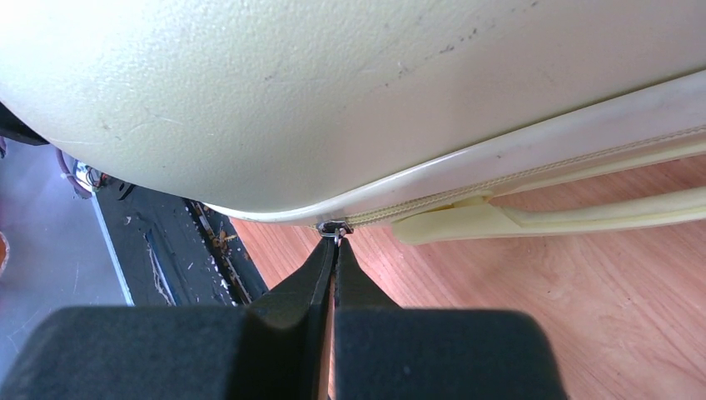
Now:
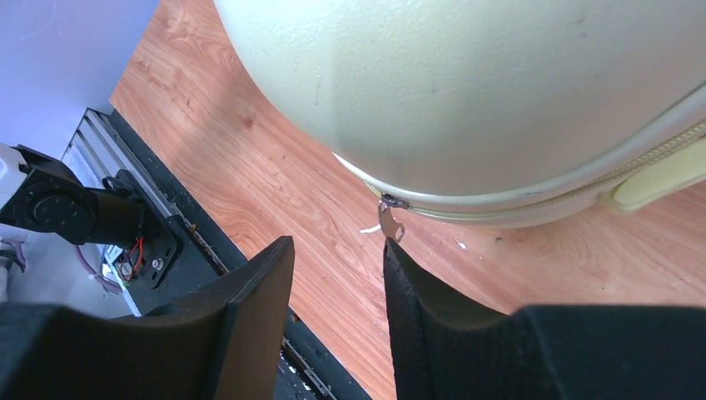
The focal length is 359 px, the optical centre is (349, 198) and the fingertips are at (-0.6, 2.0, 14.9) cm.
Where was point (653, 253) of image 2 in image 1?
[610, 267]
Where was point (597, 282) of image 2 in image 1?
[545, 284]
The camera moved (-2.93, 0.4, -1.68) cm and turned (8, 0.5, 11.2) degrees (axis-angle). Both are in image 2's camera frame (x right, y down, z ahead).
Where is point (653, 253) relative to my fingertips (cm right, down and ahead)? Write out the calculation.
Same point in image 1: (610, 267)
Lens distortion: small
With the camera's turn undone = (610, 267) rotated by (-8, -0.5, -11.2) degrees = (626, 266)
Disparity in x = 626 − 653 = -27 px
Pixels from centre = 626 − 349 = 277 px
Depth = (focal length × move right − pixels from centre × move ahead) ÷ disparity = (359 × (-2.93) − 277 × (-1.68)) ÷ (-27) = (-1051.87 − (-465.36)) ÷ (-27) = -586.51 ÷ (-27) = 21.7 cm
Right of the camera ≈ 18.6 cm
Down from the camera ≈ 3.4 cm
Offset = (right, down, depth) − fingertips = (18.6, 3.4, 21.7) − (-0.6, 2.0, 14.9) = (19.2, 1.4, 6.8) cm
Would the fingertips close on that exact spot? no
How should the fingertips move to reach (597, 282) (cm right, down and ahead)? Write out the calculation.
Same point in image 1: (545, 284)
Lens distortion: small
With the camera's turn undone = (545, 284) rotated by (-8, -0.5, -11.2) degrees = (566, 297)
Disparity in x = 566 − 597 = -31 px
Pixels from centre = 566 − 349 = 217 px
Depth = (focal length × move right − pixels from centre × move ahead) ÷ disparity = (359 × (-2.93) − 217 × (-1.68)) ÷ (-31) = (-1051.87 − (-364.56)) ÷ (-31) = -687.31 ÷ (-31) = 22.2 cm
Right of the camera = (x − centre x) × depth ÷ focal length = (597 − 349) × 22.2 ÷ 359 = 15.3 cm
Down from the camera = (y − centre y) × depth ÷ focal length = (282 − 198) × 22.2 ÷ 359 = 5.2 cm
Offset = (right, down, depth) − fingertips = (15.3, 5.2, 22.2) − (-0.6, 2.0, 14.9) = (15.9, 3.2, 7.3) cm
Would the fingertips close on that exact spot? no
